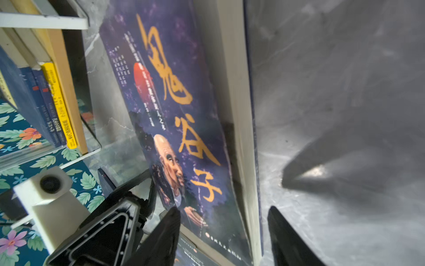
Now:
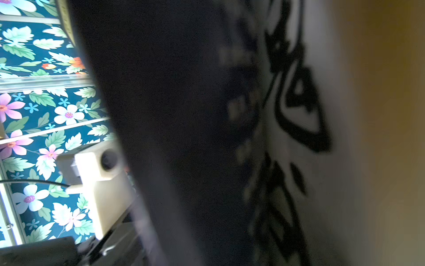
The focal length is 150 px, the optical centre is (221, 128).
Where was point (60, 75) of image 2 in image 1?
[11, 152]
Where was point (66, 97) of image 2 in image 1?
[20, 173]
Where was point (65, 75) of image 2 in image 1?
[16, 151]
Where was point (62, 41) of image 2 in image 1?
[8, 117]
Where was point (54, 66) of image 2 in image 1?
[3, 145]
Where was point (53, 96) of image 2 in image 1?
[3, 178]
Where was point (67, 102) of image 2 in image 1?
[22, 179]
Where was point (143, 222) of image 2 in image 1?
moved
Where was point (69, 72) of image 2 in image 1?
[21, 146]
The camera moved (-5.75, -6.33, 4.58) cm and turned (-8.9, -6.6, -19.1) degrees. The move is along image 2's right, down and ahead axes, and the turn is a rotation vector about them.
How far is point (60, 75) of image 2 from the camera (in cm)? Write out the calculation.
Same point in image 1: (11, 152)
Lens distortion: small
Without the rotation = (11, 152) rotated by (8.9, 6.6, 19.1) degrees = (58, 68)
Shift in y = 68 - 75 = -7 px, too small to triangulate
Estimated depth ~ 60.0 cm
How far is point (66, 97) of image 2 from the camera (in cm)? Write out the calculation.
Same point in image 1: (20, 173)
Lens distortion: small
Without the rotation = (20, 173) rotated by (8.9, 6.6, 19.1) degrees = (62, 89)
Shift in y = 89 - 97 = -8 px, too small to triangulate
Estimated depth ~ 62.4 cm
